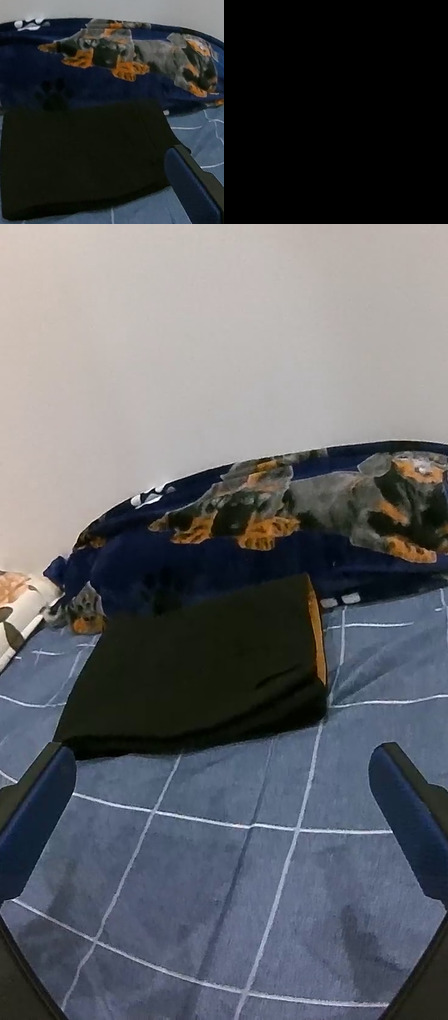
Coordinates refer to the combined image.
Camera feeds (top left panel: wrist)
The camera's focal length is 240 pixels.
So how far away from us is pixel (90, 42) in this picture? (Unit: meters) 0.500 m from the camera.
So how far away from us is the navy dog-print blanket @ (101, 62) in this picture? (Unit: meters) 0.468 m from the camera.
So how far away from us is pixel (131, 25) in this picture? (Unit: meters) 0.559 m from the camera.
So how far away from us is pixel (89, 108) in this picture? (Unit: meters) 0.444 m from the camera.
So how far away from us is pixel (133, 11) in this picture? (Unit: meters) 0.569 m from the camera.
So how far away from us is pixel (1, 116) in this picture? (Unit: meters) 0.443 m from the camera.
